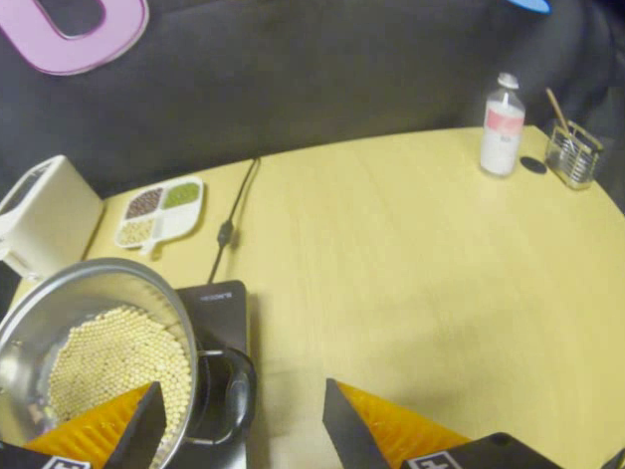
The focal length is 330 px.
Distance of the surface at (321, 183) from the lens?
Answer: About 51 centimetres.
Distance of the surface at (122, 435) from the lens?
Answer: About 7 centimetres.
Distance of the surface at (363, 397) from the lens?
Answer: About 12 centimetres.
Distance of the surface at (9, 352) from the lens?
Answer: About 20 centimetres.
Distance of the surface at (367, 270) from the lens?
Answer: About 38 centimetres.
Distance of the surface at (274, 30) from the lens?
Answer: About 38 centimetres.
